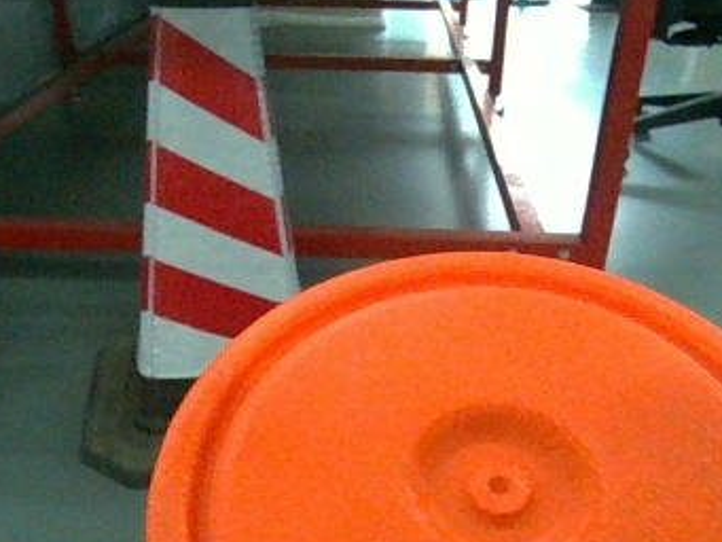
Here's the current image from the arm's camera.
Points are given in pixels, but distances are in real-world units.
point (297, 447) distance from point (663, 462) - 0.028 meters
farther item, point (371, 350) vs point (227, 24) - Point (227, 24)
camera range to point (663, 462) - 0.063 meters
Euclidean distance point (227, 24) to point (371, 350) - 0.926 meters
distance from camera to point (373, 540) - 0.061 meters
